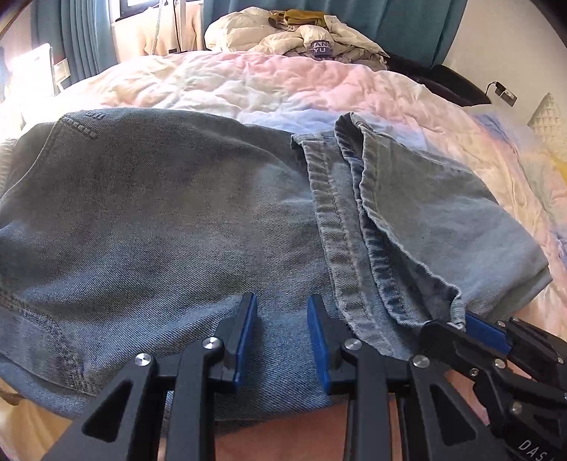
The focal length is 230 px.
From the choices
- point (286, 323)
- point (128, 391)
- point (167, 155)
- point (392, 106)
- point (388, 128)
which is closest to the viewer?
point (128, 391)

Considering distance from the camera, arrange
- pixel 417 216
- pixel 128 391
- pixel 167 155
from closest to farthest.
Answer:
pixel 128 391 → pixel 167 155 → pixel 417 216

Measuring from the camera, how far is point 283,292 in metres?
0.134

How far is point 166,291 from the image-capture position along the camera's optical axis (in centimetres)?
11.5

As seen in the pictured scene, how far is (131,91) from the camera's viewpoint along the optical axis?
0.275 meters

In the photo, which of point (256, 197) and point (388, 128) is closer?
point (256, 197)

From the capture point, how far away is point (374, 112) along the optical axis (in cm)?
35.2

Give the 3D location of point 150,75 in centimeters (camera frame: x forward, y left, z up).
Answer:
(31.0, 25.3, 30.3)

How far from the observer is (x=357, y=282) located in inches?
5.04

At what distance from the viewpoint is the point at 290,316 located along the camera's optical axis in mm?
122

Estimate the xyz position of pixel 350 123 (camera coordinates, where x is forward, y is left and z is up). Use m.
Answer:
(0.187, -0.061, 0.099)

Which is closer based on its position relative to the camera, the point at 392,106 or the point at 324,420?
the point at 324,420

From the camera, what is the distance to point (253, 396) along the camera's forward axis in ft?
0.286

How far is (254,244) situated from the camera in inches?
5.86

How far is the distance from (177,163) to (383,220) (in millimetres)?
154

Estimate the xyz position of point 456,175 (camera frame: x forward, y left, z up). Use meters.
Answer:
(0.218, -0.213, 0.071)

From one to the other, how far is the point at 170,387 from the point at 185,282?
6.9 cm

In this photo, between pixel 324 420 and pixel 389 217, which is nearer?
pixel 324 420

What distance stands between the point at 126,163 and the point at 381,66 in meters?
1.261

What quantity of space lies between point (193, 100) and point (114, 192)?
0.766 ft

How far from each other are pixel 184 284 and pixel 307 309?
7.2 cm

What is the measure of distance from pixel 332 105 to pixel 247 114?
148mm

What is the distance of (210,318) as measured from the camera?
111 millimetres
